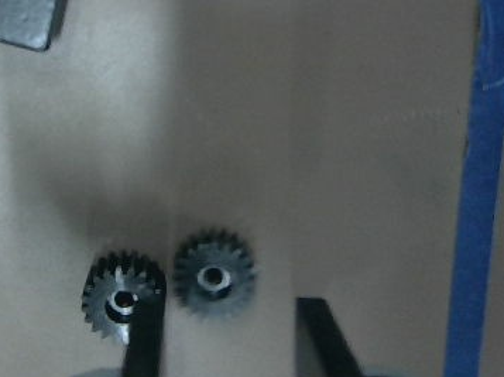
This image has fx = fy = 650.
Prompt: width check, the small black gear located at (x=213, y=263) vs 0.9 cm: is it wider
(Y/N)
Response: Y

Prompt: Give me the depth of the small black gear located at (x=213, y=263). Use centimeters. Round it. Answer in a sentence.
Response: The small black gear located at (x=213, y=263) sits about 17 cm away.

